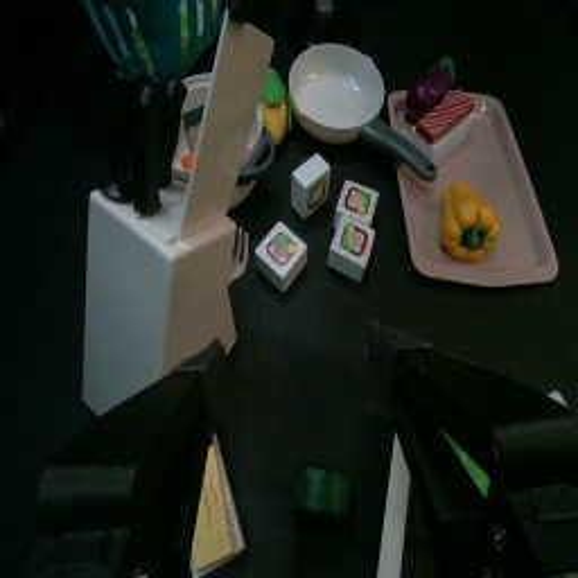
Input: Compute the depth of the white bowl at (x=335, y=89) in camera coordinates. A rough figure will do. Spell it out.
Output: Forty-six centimetres
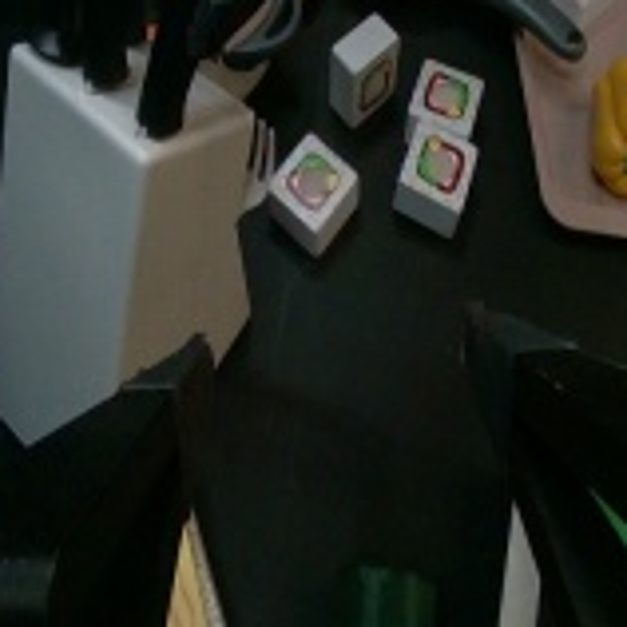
Input: Compute the depth of the point at (x=335, y=53) in camera coordinates. A rough figure will do. Spell it out.
Output: Thirty-four centimetres
